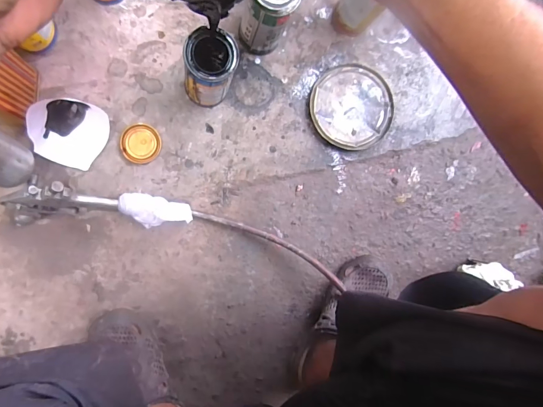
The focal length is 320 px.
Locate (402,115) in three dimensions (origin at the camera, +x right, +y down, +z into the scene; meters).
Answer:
(0.243, -0.165, 0.634)

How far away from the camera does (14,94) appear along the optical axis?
0.45m

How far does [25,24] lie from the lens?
0.19 meters

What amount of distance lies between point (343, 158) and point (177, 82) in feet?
1.06

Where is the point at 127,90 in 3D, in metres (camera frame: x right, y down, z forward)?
(-0.243, -0.191, 0.527)

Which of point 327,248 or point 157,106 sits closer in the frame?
point 157,106

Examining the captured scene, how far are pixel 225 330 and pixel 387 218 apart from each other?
36.9cm

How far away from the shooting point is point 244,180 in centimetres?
57.3

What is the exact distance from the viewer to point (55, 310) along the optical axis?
1.704 feet

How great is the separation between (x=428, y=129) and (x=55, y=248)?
27.47 inches

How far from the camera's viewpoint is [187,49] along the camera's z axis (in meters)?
0.43

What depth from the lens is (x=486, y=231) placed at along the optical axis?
27.15 inches

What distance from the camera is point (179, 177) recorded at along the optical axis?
54.6 centimetres

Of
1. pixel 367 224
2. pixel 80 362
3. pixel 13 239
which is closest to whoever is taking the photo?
pixel 80 362

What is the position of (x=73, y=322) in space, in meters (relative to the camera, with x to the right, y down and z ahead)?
(-0.343, 0.207, 0.531)

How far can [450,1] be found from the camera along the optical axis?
0.21 metres

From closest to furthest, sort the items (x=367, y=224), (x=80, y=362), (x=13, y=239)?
(x=80, y=362) → (x=13, y=239) → (x=367, y=224)

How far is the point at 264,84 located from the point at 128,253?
381 millimetres

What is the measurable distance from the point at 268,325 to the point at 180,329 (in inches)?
6.35

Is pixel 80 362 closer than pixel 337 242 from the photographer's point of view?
Yes

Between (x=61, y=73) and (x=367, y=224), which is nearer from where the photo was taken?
(x=61, y=73)

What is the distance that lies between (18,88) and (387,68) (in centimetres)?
62.0

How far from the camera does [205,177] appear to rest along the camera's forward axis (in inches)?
21.89
